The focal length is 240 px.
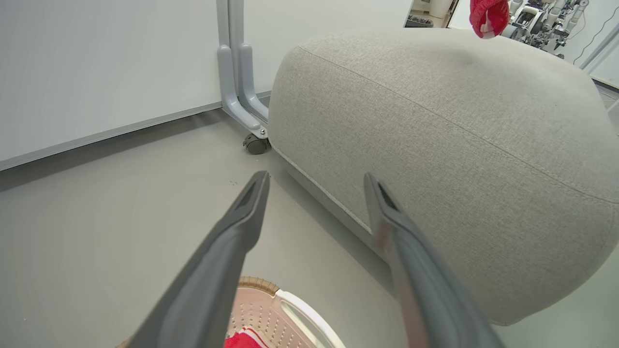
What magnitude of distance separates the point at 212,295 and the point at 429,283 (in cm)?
5.7

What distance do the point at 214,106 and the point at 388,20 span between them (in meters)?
0.918

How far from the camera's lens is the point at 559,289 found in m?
0.251

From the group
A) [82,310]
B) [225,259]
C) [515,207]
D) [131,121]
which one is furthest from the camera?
[131,121]

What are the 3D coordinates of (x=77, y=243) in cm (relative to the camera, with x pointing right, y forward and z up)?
(-42.4, 41.1, -14.2)

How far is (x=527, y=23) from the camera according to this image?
200.7 centimetres

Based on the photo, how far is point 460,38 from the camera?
1.638 ft

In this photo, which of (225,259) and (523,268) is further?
(523,268)

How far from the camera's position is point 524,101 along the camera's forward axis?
29.7 cm

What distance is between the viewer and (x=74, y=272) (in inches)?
14.85

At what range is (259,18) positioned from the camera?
64.8 centimetres

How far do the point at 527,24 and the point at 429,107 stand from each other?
274.2 centimetres

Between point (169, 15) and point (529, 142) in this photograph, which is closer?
point (529, 142)

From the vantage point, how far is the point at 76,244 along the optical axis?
0.410 m

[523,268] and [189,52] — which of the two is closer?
[523,268]

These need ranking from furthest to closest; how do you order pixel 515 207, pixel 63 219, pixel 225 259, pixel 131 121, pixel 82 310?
pixel 131 121, pixel 63 219, pixel 82 310, pixel 515 207, pixel 225 259

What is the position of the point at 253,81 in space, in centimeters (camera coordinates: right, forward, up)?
(-17.2, 72.7, 26.1)

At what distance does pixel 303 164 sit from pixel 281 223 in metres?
0.149

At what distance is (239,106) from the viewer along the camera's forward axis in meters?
0.694

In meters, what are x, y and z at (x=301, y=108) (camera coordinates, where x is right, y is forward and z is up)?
(-0.013, 0.421, 0.103)

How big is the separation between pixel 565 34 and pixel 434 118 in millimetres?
3697

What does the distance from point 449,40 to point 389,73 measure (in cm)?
23.8

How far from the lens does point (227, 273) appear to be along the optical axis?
0.222ft
